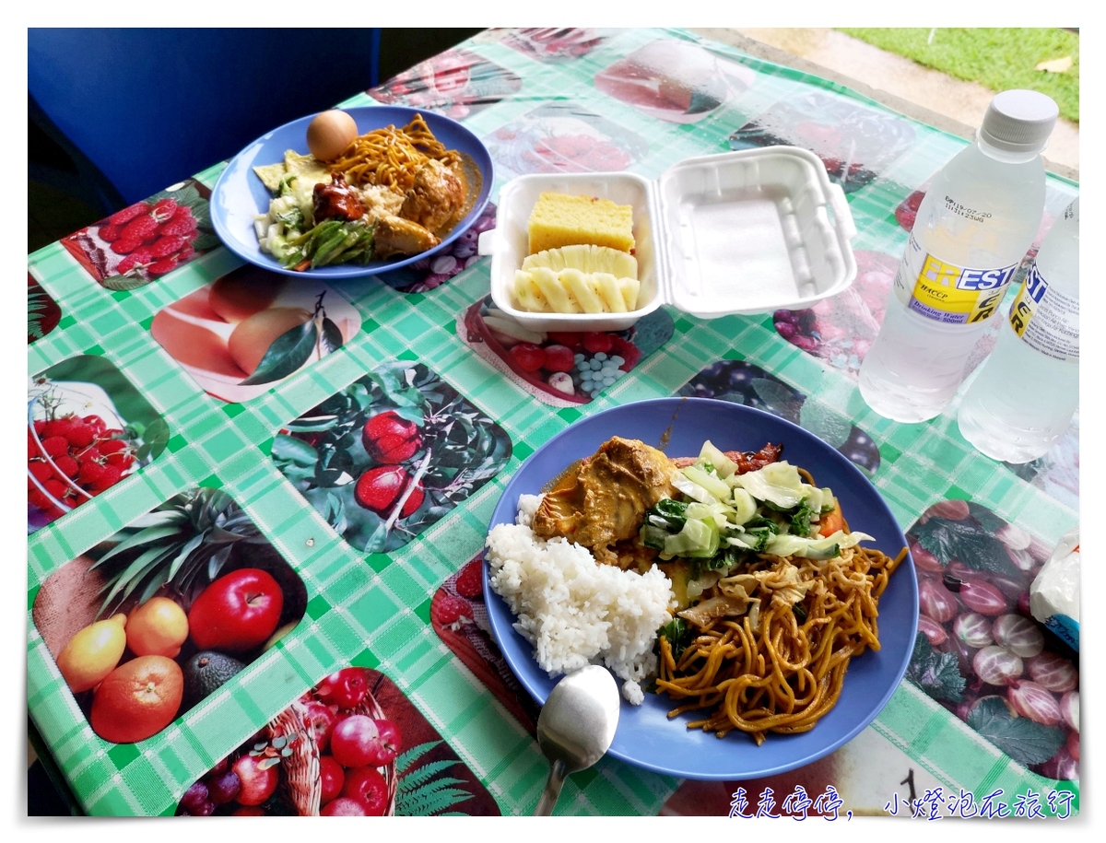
(1) Depth to the plastic water bottle at column 958, row 259, please. No need to be exact. Tell me briefly.
Solution: Roughly 528 mm.
(2) How far away from the viewer does the blue plate with rice and noodles at column 653, row 714 sit? No need to be exact. Tell me briefly.
Solution: Depth: 475 mm.
(3) Tell me how far it is between the white styrofoam clamshell container at column 701, row 236 and the blue plate with rice and noodles at column 653, row 714. No need to be exact. Answer in a sentence.
Solution: I'd say 382 mm.
(4) Depth-wise, the point at column 319, row 310 or the point at column 394, row 632: which comes first? Answer in a sentence.
Solution: The closer one is the point at column 394, row 632.
(5) Does the white styrofoam clamshell container appear deeper in the image than the point at column 1048, row 644? (Y/N)
Solution: Y
(6) The point at column 881, row 368 — depth? No need to be exact. Answer in a sentence.
Solution: The camera is 619 mm from the point at column 881, row 368.
